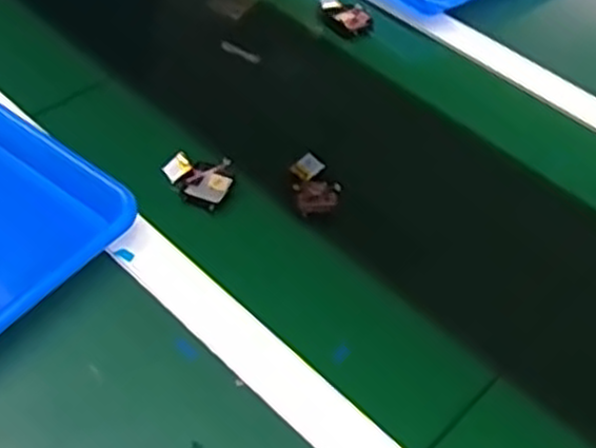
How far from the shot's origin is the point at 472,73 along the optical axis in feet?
2.770

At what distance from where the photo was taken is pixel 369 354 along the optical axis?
1.758 feet

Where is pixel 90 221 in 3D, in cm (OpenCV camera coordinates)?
(-14.6, -0.2, 53.9)

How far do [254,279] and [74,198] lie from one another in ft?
0.464

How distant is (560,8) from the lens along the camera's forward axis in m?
0.987

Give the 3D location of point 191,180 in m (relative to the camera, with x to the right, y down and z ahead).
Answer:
(-0.084, -0.034, 0.611)

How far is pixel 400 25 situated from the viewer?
811 mm

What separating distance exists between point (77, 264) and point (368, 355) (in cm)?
20.4

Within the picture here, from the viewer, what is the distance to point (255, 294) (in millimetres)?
556

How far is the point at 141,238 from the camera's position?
572 mm

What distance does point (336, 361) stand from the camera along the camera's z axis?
1.761 ft

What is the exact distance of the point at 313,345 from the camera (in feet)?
1.770

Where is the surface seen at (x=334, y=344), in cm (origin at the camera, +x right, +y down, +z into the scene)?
(2.3, 8.1, 53.7)

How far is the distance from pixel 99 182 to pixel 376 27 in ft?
1.231

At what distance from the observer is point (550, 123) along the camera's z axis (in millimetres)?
857
